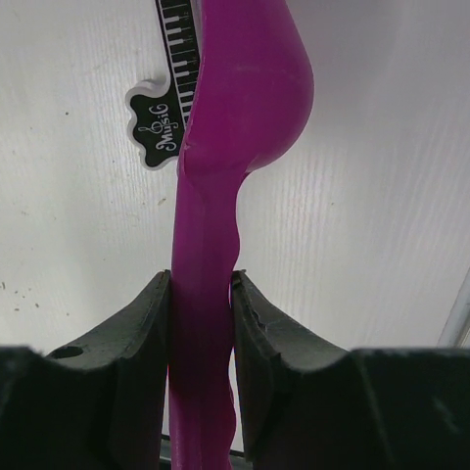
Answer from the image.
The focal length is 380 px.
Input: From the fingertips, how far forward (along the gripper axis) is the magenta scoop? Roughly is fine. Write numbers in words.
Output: twenty-six millimetres
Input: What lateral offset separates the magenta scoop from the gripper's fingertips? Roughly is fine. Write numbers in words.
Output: right by sixteen millimetres
